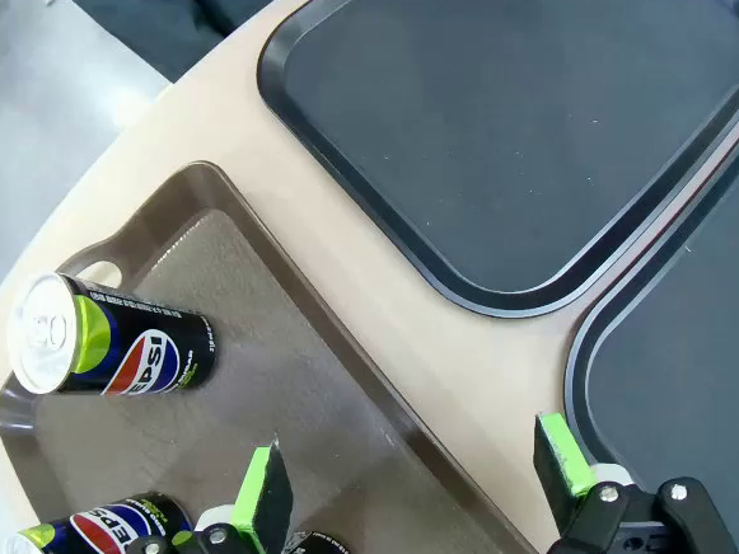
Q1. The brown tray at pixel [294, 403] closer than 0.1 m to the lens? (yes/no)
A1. No

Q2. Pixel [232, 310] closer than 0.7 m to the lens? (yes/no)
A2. Yes

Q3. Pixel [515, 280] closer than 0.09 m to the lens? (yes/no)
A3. No

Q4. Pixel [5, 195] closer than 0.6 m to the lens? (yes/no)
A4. No

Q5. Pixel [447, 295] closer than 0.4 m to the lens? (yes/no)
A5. Yes

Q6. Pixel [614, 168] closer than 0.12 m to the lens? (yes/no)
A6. No

